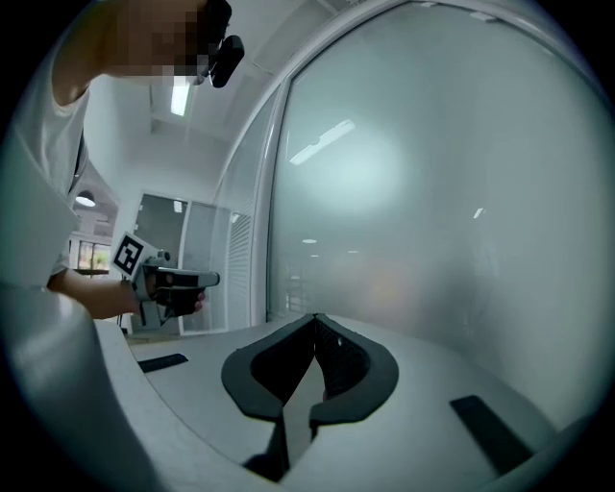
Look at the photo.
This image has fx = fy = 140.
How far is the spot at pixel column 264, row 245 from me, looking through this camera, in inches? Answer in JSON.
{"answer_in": 19.3}
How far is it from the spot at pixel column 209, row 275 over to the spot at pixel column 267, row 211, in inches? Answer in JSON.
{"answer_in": 13.3}
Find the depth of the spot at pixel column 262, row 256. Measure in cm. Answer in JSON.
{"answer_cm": 48.1}
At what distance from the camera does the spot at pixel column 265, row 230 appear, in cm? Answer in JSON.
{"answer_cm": 49.5}
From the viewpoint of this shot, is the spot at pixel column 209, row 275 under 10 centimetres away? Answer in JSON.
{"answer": false}
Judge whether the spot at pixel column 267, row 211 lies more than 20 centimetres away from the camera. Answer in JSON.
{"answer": true}
